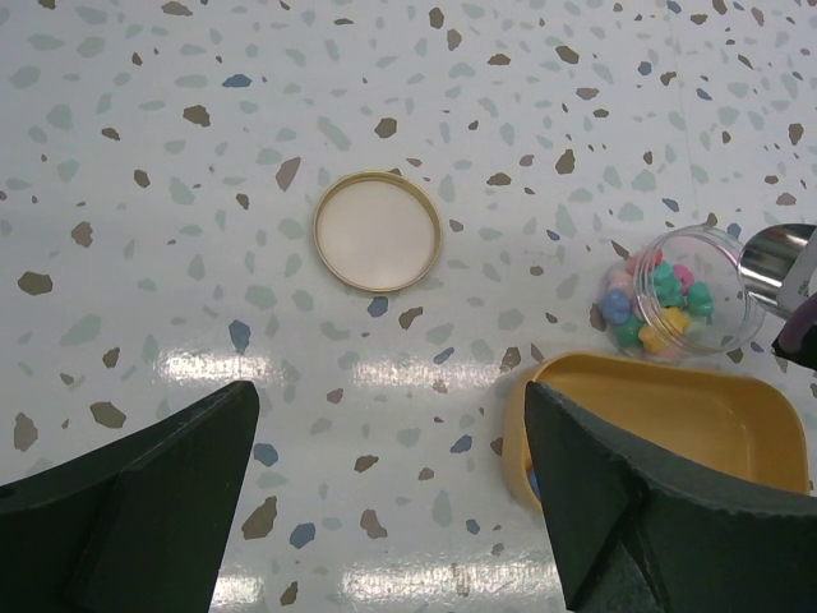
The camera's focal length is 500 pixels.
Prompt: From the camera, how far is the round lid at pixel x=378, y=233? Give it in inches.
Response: Close to 13.4 inches.

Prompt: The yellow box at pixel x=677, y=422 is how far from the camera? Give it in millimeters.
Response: Around 345 millimeters.

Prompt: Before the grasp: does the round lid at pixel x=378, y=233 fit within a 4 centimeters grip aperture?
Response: no

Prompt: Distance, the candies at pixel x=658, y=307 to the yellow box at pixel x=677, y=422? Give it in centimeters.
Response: My estimate is 8.4 centimeters.

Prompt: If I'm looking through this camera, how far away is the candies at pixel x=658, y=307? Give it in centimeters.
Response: Around 33.1 centimeters.

